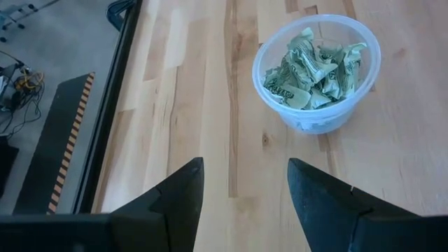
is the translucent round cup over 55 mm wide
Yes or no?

Yes

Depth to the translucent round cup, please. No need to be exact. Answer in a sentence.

The picture puts the translucent round cup at a depth of 208 mm.

